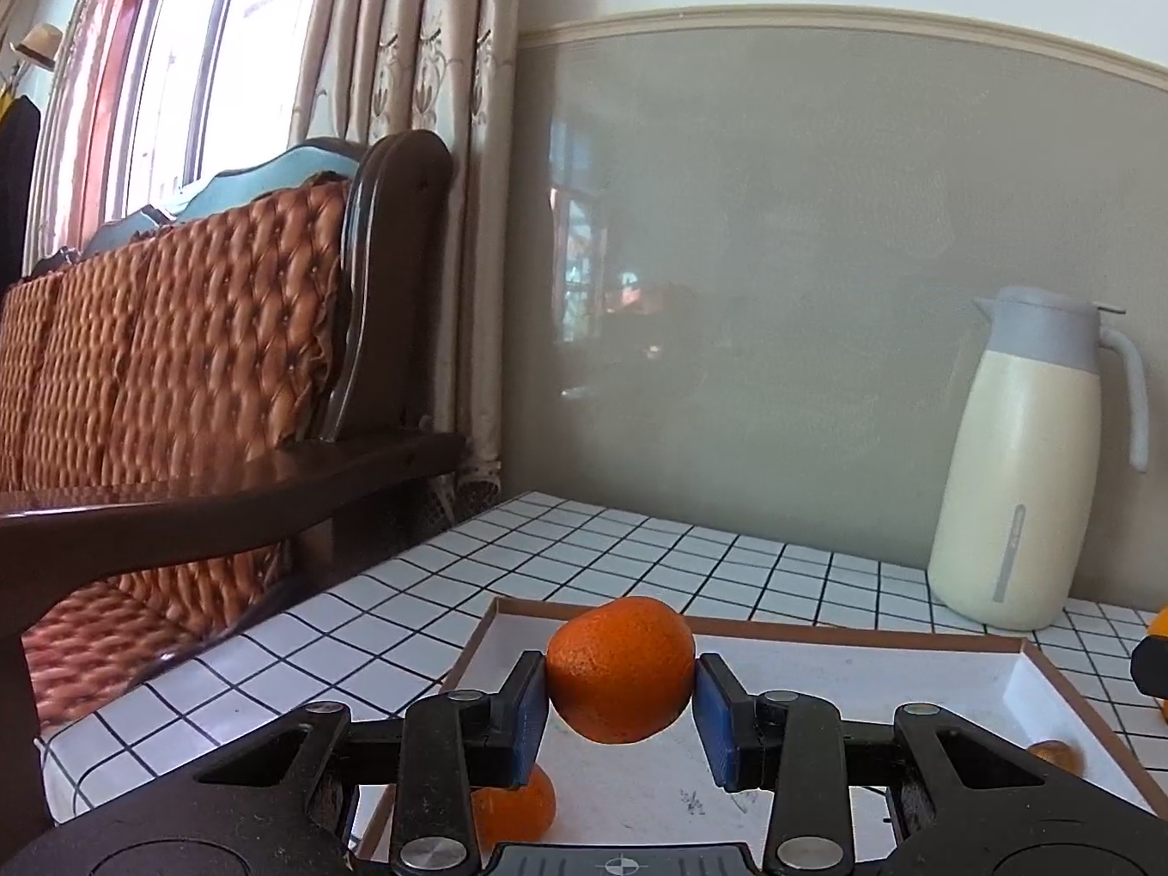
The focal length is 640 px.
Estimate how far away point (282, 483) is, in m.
0.46
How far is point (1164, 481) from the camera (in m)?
0.48
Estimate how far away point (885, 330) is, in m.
0.57
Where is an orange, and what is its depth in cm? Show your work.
Position in the image: (620, 666)
Edge pixels: (597, 608), (649, 735)
Size in the image = √((649 − 597)² + (735 − 608)²) = 137 px
True size ≈ 3.1 cm
Distance from the camera = focal length × true size / size in the image = 640 × 3.1 / 137 = 14.5 cm
